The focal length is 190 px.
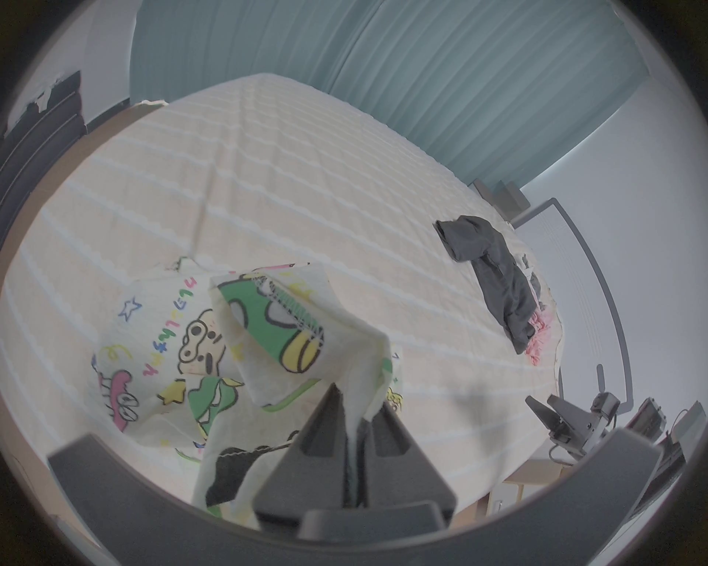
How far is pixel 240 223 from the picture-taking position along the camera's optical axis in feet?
0.799

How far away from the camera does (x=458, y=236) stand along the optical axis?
0.484 metres

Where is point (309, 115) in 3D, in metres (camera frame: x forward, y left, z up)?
(0.499, 0.147, 0.557)

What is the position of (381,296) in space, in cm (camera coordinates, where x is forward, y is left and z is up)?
(31.0, -4.6, -2.2)

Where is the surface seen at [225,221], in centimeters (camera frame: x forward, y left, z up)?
(23.2, 18.2, 8.7)

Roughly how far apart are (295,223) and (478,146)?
155.8 cm

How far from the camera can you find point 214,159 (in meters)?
0.260

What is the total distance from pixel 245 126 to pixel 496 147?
5.349 feet

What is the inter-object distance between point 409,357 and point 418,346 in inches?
1.19

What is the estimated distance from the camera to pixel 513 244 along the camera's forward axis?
847 millimetres

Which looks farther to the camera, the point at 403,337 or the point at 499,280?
the point at 499,280

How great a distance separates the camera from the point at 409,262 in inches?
15.12

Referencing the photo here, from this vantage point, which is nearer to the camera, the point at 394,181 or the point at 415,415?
the point at 415,415

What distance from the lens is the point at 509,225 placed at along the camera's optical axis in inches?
50.28

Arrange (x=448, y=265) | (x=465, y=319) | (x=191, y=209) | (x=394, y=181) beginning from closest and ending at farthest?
(x=191, y=209), (x=465, y=319), (x=448, y=265), (x=394, y=181)

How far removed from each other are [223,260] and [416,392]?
0.333 m

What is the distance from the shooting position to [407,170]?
0.633 metres

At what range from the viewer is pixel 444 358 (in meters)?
0.320

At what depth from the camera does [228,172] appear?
0.265 metres

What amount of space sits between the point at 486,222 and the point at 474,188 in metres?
1.134

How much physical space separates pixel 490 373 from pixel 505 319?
0.204m

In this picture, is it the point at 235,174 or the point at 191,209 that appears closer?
the point at 191,209

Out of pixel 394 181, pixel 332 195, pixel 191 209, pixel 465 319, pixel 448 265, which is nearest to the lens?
pixel 191 209
